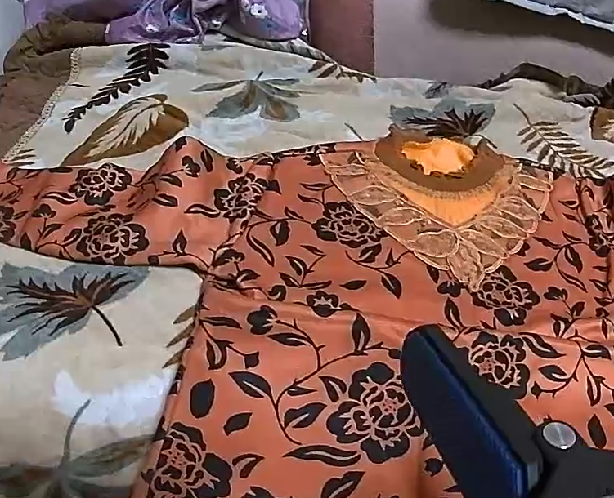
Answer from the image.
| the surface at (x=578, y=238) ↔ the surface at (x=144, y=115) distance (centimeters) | 54 |
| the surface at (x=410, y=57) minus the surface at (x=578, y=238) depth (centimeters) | 22 |
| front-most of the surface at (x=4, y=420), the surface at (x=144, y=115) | surface at (x=4, y=420) |
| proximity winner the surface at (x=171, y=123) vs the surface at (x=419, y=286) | surface at (x=419, y=286) |
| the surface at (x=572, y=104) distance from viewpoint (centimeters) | 70 |
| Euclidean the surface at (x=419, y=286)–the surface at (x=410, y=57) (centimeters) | 43 |
